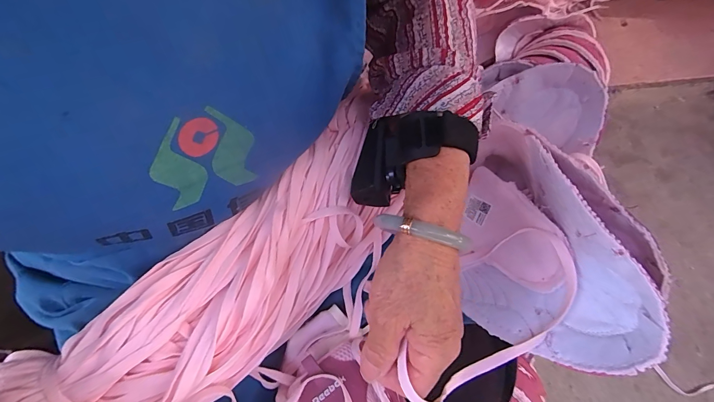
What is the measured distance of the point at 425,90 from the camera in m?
0.233

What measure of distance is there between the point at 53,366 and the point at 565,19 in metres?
0.776

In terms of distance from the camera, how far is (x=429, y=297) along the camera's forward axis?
205mm

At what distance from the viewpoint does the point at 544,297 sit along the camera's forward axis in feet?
0.891

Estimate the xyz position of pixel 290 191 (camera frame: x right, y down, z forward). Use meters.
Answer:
(-0.053, -0.008, 0.275)

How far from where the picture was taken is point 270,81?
0.217 m

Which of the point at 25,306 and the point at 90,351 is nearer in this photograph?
the point at 90,351

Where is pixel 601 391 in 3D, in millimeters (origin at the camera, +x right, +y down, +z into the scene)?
(423, 329, 598)

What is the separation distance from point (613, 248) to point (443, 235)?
0.102m

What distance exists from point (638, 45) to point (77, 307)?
1.278 m

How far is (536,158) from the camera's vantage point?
268 millimetres

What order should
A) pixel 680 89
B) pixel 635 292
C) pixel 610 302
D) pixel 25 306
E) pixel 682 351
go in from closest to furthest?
pixel 635 292
pixel 610 302
pixel 25 306
pixel 682 351
pixel 680 89

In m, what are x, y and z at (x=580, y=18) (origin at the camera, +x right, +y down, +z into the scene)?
(0.373, -0.304, 0.576)

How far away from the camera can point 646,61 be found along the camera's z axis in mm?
887

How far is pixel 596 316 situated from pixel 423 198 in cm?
15.5

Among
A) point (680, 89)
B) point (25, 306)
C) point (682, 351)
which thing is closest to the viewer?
point (25, 306)

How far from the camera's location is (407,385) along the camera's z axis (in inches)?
8.61

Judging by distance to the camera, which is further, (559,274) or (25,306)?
(25,306)

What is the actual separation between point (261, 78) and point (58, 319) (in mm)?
282

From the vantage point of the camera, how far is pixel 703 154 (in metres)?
0.787

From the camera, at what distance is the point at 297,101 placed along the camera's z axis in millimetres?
235

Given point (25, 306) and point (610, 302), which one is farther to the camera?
point (25, 306)

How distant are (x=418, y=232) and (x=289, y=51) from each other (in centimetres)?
13.4
